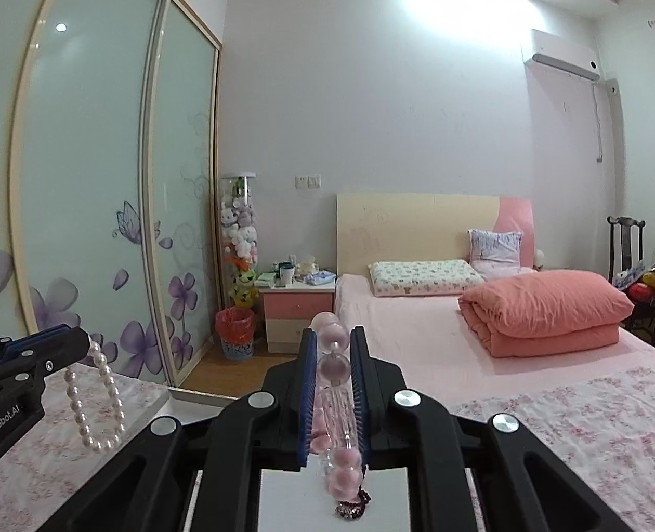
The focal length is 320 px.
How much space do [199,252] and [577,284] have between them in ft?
6.907

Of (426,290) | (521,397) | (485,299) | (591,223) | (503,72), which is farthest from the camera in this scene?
(591,223)

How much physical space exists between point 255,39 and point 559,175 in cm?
265.9

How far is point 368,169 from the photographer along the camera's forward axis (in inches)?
84.11

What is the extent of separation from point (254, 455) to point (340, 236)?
6.899 feet

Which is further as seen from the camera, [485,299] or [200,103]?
[200,103]

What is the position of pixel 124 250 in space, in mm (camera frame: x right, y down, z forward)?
(-917, -65, 1240)

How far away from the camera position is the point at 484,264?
1.940 m

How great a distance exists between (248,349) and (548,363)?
1.666 metres

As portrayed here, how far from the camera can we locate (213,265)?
2.217 m

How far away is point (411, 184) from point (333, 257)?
0.753 meters

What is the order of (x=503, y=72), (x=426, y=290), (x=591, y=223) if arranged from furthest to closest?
(x=591, y=223) > (x=503, y=72) > (x=426, y=290)

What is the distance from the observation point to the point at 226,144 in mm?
2147

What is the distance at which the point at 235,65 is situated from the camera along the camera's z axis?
202.1cm

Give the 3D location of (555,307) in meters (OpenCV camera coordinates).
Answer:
(0.839, 0.159, 0.958)

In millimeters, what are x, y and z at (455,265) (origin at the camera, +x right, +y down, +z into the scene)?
(817, -2, 1947)

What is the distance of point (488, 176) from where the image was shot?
2.091m

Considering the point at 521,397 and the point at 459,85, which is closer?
the point at 521,397

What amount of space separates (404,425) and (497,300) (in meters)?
1.193

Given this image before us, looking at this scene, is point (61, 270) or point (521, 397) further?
point (61, 270)

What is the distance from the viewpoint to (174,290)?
166.2 centimetres

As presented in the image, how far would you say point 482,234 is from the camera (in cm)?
199.9

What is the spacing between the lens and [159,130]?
1.409 meters
